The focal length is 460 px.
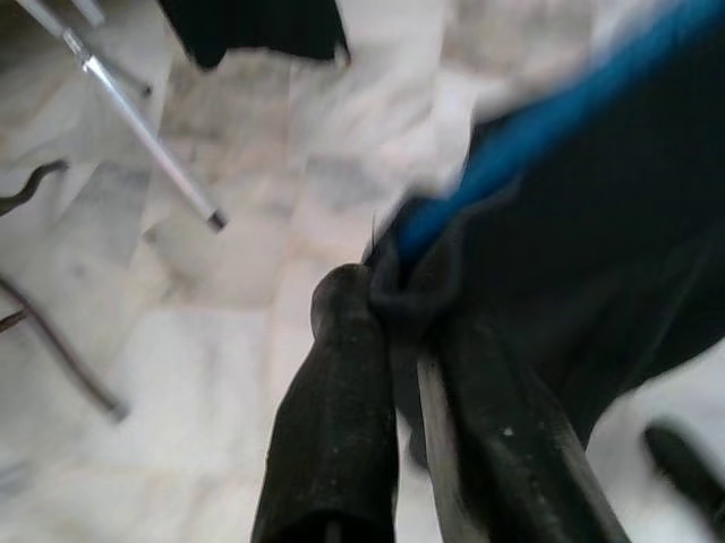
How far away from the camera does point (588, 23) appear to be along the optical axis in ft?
3.170

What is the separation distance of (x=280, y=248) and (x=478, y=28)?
65.4 cm

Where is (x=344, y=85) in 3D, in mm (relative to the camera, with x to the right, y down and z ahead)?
(-46, -409, 1005)

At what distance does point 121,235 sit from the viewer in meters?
0.943

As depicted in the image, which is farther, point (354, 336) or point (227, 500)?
point (227, 500)

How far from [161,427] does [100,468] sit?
12.5 cm

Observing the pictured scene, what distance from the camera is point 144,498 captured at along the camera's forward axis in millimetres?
760

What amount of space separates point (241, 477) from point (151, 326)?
329 millimetres

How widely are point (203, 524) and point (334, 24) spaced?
2.862 feet

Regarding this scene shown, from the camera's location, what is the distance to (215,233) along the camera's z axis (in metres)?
0.913

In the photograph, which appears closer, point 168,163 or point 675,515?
point 675,515

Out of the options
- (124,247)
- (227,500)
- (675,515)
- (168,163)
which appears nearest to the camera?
(675,515)

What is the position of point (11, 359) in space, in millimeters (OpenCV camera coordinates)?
(-676, 167, 875)

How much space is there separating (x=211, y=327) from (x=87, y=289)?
0.284 m

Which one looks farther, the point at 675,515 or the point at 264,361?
the point at 264,361

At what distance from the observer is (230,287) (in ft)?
2.837

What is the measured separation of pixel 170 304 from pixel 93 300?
16.5cm

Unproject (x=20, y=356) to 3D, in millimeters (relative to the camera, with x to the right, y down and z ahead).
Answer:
(-657, 162, 873)

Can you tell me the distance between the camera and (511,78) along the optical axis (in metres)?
0.944

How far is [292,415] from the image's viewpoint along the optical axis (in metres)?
0.061

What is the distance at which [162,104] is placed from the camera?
1.073 m

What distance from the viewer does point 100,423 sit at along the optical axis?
0.810 meters

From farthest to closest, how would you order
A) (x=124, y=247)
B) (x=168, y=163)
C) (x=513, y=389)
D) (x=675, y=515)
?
(x=124, y=247), (x=168, y=163), (x=675, y=515), (x=513, y=389)
